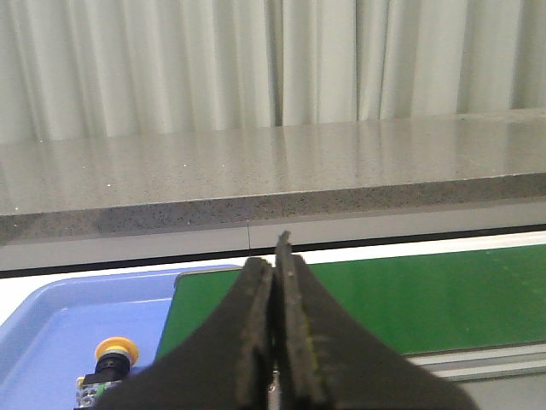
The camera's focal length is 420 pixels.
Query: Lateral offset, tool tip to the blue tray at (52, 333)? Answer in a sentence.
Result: Measured sideways from the fingers, the position of the blue tray at (52, 333) is 0.239 m to the left.
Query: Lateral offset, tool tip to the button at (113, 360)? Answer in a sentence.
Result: Measured sideways from the fingers, the position of the button at (113, 360) is 0.138 m to the left.
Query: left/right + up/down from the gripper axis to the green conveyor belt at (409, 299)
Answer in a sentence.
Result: To line the gripper up with the green conveyor belt at (409, 299) in its own frame, it should move 0.122 m to the right and 0.150 m down.
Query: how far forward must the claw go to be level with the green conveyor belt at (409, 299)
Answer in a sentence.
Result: Moving straight along its axis, the tool tip reaches the level of the green conveyor belt at (409, 299) after 0.215 m.
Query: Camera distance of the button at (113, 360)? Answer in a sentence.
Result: The button at (113, 360) lies at roughly 0.376 m from the camera.
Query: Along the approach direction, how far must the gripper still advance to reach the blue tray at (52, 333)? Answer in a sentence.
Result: The fingertips would draw level with the blue tray at (52, 333) after a forward move of 0.287 m.
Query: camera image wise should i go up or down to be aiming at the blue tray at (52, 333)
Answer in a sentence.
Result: Seen from the hand camera, aiming at the blue tray at (52, 333) calls for a shift down.
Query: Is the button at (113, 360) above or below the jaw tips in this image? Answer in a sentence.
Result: In the image, the button at (113, 360) is below the jaw tips.
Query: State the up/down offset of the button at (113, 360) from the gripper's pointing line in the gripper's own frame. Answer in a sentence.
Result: In the wrist camera image, the vertical offset of the button at (113, 360) from the gripper's pointing line is 0.202 m down.
